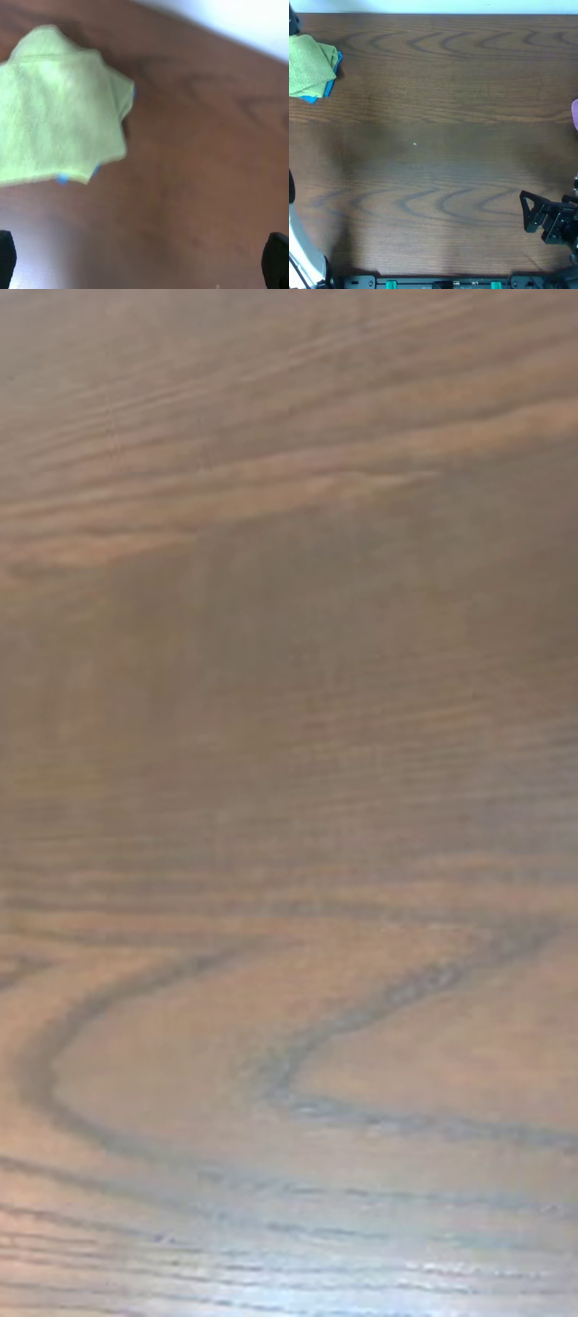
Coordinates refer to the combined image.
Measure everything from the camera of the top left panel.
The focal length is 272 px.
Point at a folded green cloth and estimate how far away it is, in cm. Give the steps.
Position in the image: (52, 107)
Edge pixels: (55, 178), (58, 29)
Size in the image = √((58 − 55)² + (178 − 29)²) = 149 px
Real size ≈ 17.4 cm
Depth = focal length × real size ÷ size in the image = 272 × 17.4 ÷ 149 = 31.8 cm
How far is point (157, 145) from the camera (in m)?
0.42
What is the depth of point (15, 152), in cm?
29.7
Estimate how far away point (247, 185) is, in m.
0.46
